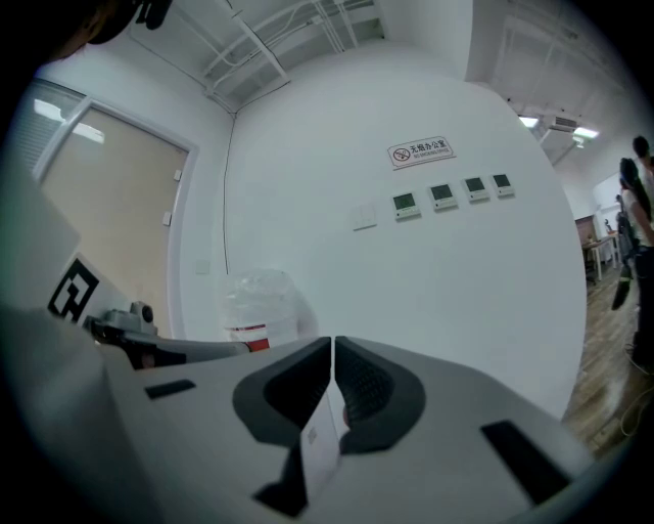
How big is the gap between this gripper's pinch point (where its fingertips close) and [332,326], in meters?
0.481

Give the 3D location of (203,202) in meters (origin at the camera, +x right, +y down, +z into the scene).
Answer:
(-0.914, -0.432, 0.904)

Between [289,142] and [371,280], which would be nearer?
[371,280]

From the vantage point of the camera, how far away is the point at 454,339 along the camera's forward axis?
38.3cm

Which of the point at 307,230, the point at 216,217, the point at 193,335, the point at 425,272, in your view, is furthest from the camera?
the point at 216,217

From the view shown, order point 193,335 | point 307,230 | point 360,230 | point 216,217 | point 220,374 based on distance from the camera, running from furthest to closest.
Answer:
point 216,217
point 193,335
point 307,230
point 360,230
point 220,374

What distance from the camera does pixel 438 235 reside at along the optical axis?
43.6 centimetres

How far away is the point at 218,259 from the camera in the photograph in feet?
2.880

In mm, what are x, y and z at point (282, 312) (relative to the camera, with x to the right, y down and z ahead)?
(-146, 161, 458)

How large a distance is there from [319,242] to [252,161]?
31.00 inches

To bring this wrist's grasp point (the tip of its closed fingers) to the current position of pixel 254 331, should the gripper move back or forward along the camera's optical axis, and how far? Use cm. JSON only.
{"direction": "forward", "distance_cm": 29.2}

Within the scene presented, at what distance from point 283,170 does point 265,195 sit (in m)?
0.167

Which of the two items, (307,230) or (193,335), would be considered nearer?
(307,230)

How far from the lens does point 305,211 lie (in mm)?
641

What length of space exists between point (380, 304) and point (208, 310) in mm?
1010

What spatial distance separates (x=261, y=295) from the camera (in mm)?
409

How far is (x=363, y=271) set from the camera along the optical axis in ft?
1.720

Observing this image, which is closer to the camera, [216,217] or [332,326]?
[332,326]

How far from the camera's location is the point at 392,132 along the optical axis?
51.8cm

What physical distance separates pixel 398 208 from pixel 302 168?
487 millimetres

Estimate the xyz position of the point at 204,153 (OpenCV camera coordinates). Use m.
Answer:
(-1.035, -0.902, 0.917)

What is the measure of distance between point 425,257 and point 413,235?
8.1cm

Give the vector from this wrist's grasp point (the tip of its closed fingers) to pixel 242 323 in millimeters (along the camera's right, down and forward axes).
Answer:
(-242, 128, 287)

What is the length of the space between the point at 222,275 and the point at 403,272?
3.200 feet

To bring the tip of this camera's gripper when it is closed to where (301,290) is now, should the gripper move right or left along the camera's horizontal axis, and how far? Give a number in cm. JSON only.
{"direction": "left", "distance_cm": 10.3}

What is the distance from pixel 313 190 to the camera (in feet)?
2.086

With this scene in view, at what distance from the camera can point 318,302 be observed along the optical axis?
0.579m
